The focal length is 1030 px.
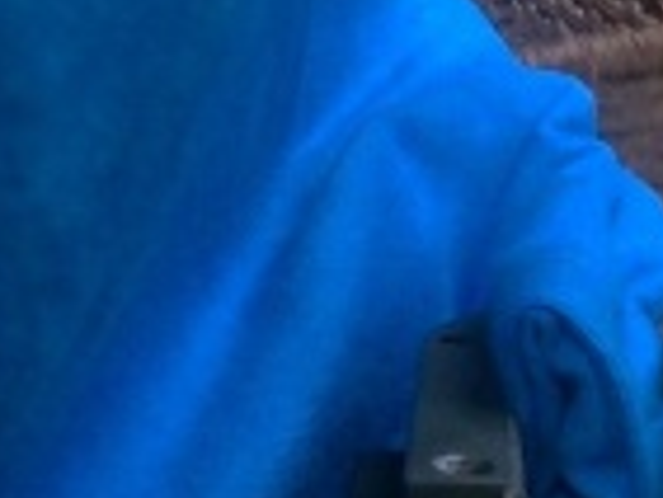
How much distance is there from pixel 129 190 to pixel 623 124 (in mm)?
188

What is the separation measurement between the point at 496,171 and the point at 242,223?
27 mm

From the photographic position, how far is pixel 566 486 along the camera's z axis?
0.264 ft

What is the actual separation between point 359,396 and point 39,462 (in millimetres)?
30

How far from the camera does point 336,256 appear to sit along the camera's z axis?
107 mm

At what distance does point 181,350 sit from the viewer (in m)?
0.101

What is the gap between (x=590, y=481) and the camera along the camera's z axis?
7.9 cm

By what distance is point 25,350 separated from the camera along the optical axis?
0.095 m

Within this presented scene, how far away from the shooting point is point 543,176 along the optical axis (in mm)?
101

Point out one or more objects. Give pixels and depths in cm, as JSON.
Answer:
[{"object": "blue cloth", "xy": [590, 411], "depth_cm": 7.9}]

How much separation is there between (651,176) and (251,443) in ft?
0.699

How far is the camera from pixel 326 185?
4.43 inches

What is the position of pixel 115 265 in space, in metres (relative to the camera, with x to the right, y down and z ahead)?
(-0.020, 0.002, 0.100)

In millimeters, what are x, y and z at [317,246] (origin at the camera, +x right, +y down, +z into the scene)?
(-1, 0, 108)

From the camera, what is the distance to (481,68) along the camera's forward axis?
11.8 centimetres
